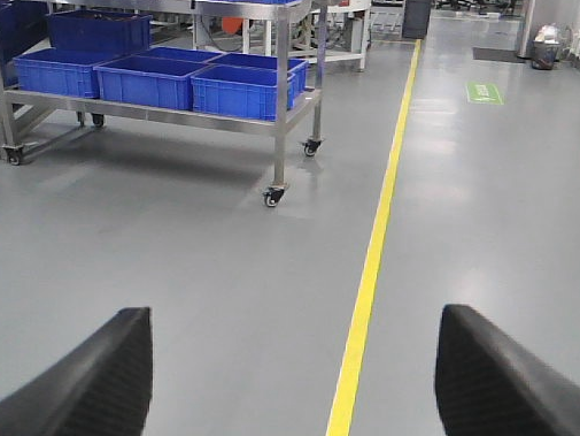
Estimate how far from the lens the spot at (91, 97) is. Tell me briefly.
Along the camera's viewing axis, the spot at (91, 97) is 2.72 m out.
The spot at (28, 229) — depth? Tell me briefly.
The camera sees the spot at (28, 229) at a depth of 2.36 m.
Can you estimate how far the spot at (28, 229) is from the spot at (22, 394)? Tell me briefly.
The distance separating the spot at (22, 394) and the spot at (28, 229) is roughly 2.50 m.
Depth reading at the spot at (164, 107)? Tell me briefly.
From the lens, the spot at (164, 107) is about 2.63 m away.
